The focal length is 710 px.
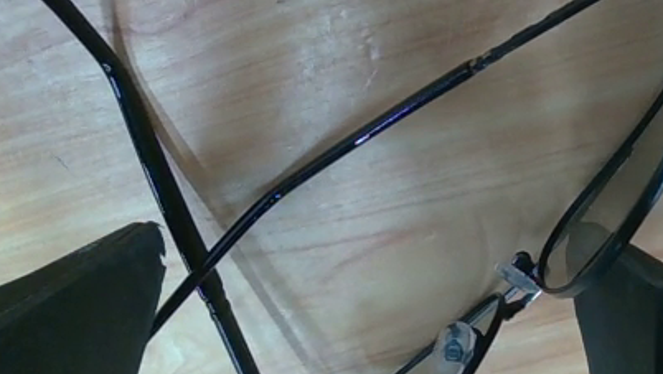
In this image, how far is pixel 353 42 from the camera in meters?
0.139

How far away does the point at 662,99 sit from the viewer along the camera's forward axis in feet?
0.433

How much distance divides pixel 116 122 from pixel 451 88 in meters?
0.073

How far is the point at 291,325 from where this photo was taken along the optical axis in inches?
7.16

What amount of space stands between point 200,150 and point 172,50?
2.4cm

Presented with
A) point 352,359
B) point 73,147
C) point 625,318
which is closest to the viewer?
point 625,318

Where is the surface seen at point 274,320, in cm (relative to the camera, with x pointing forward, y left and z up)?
(18.2, 1.4, -3.3)

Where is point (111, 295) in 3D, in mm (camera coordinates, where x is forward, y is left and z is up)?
(129, 38, -19)

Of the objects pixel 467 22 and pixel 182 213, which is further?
pixel 182 213

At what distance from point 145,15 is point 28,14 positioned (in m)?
0.025

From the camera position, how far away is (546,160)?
0.145 metres

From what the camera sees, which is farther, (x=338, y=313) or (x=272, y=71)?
(x=338, y=313)

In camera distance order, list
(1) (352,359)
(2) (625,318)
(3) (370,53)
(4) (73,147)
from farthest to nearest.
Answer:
(1) (352,359)
(4) (73,147)
(3) (370,53)
(2) (625,318)

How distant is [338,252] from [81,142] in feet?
0.206

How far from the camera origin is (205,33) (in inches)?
5.64

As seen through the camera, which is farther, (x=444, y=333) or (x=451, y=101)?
(x=444, y=333)

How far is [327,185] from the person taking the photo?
15.7 centimetres

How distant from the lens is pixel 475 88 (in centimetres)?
13.9

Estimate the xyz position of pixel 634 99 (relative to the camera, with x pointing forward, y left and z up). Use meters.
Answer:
(0.135, -0.060, 0.017)

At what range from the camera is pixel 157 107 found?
154 mm

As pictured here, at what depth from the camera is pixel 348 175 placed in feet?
0.509

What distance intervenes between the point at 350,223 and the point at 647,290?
0.239 ft
